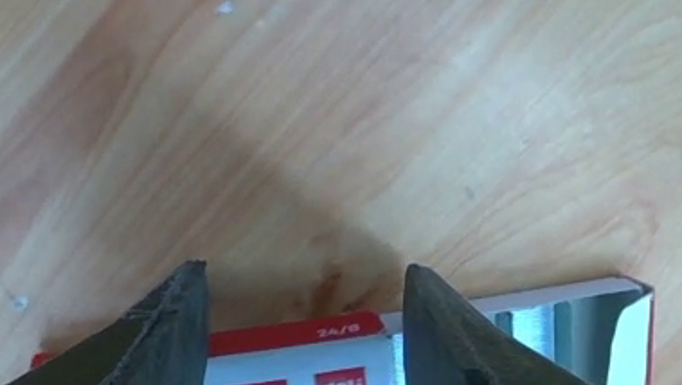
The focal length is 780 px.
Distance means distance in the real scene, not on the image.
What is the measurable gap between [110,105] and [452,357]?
7.9cm

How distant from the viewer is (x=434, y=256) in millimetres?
159

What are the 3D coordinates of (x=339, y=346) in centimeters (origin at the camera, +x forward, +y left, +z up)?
(14.9, 0.1, -2.9)

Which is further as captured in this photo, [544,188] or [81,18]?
[544,188]

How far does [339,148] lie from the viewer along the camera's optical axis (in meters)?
0.149

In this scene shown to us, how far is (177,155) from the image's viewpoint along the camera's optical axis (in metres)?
0.145

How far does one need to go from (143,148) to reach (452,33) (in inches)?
2.43

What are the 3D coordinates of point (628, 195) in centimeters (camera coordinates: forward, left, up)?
(16.2, -5.9, -0.1)

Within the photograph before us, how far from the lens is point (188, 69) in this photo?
14.1cm

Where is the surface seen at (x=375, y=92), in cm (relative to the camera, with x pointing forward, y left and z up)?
(14.7, -0.6, 1.9)

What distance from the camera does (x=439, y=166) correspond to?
154mm

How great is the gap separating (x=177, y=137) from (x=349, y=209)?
0.036m

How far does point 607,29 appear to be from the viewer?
151 mm

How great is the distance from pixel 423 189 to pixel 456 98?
1.9cm

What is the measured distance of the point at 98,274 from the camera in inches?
5.85

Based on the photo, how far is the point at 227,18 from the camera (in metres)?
0.139

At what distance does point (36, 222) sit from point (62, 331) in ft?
0.075

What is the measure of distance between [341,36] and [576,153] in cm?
5.3

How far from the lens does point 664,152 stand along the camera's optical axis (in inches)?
6.31
